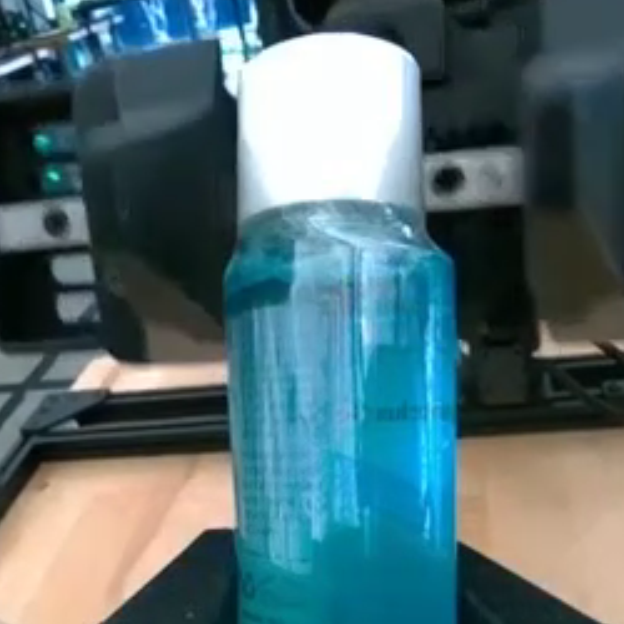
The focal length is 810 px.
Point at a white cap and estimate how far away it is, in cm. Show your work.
Location: (328, 101)
Edge pixels: (240, 127), (420, 127)
Size in pixels = 420 - 240 = 180 px
True size ≈ 2.1 cm
Distance from the camera = focal length * true size / size in pixels = 810 * 2.1 / 180 = 9.4 cm
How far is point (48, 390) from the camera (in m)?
2.776
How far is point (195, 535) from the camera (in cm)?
53.1
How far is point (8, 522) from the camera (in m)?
0.585
